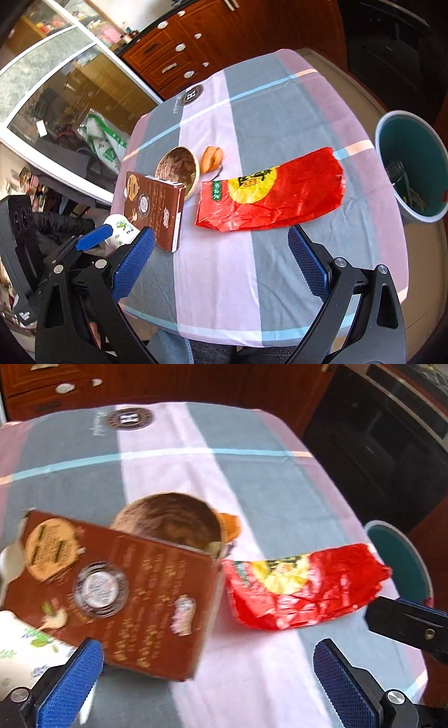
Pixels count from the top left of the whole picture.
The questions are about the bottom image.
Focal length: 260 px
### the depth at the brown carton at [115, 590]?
Roughly 18.5cm

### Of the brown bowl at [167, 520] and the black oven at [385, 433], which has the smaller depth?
The brown bowl

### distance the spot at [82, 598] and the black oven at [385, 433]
Roughly 94.7cm

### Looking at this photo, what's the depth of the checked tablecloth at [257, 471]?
Roughly 38.2cm

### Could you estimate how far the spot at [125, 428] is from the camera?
Roughly 37.4cm

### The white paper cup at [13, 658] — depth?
Roughly 11.4cm

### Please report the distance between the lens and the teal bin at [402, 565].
Roughly 52.6cm

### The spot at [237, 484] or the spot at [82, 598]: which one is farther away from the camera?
The spot at [237, 484]

